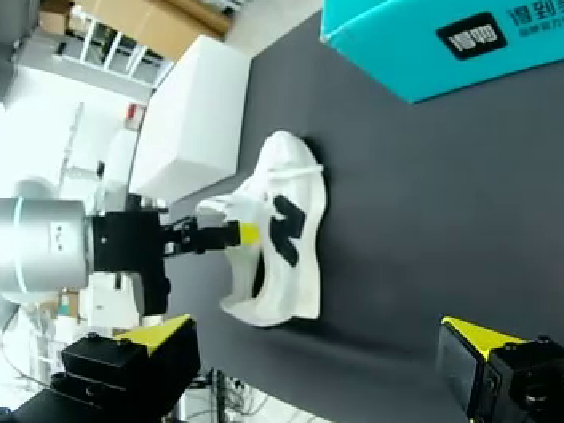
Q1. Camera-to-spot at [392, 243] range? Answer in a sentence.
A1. Along the camera's viewing axis, the spot at [392, 243] is 37.4 centimetres out.

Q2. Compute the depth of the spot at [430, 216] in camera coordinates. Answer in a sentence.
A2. The depth of the spot at [430, 216] is 34.0 centimetres.

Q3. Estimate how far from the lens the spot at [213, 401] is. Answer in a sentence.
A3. Looking through the camera, the spot at [213, 401] is about 187.5 centimetres away.

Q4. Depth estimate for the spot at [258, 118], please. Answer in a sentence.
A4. The distance between the lens and the spot at [258, 118] is 67.1 centimetres.

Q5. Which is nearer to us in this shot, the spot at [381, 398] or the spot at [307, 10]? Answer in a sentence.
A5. Weighing the spot at [381, 398] against the spot at [307, 10] for camera distance, the nearer is the spot at [381, 398].

